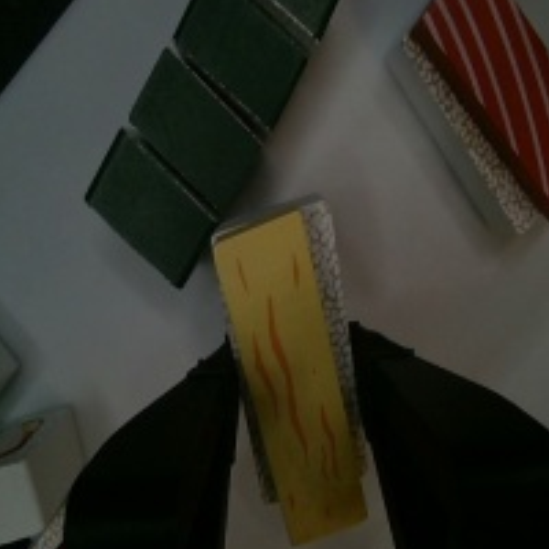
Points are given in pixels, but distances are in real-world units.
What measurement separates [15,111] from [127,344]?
7.4 cm

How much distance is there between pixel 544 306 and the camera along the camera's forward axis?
15.8cm

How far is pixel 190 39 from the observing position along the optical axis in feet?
0.40

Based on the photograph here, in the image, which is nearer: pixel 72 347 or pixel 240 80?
pixel 240 80

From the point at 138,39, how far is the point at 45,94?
0.04 meters

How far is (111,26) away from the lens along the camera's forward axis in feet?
0.50

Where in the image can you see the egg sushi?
(295,369)

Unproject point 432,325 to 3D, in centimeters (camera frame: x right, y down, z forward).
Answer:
(5.9, 1.4, 16.0)

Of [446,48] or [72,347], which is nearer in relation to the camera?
[446,48]

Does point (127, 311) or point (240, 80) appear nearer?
point (240, 80)

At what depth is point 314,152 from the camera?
15.3 centimetres

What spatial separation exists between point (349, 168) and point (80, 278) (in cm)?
10.4

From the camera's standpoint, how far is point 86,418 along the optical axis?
6.64 inches

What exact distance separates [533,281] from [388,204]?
59 millimetres

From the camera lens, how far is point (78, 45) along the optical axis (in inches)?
5.99

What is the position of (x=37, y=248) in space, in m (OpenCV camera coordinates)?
(-0.088, -0.007, 0.161)

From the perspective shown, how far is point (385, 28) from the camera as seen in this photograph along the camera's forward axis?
14.8 centimetres

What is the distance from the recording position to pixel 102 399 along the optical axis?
0.549 feet
